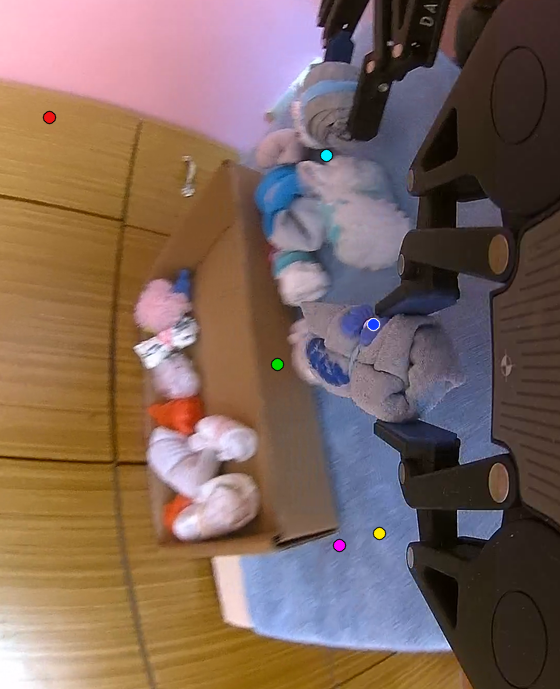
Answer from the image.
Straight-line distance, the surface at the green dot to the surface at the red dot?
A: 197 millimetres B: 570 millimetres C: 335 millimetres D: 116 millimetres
B
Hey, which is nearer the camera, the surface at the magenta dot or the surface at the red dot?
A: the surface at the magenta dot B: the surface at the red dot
A
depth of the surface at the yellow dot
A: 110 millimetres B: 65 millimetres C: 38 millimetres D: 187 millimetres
D
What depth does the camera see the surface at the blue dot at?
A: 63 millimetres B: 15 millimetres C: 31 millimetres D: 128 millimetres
D
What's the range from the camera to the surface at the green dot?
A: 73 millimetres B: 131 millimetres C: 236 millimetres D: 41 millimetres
C
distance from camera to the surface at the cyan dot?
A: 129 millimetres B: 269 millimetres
B
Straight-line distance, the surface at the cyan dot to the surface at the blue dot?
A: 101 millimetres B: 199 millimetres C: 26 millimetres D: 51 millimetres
B
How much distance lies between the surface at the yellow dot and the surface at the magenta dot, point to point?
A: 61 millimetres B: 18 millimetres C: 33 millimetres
C
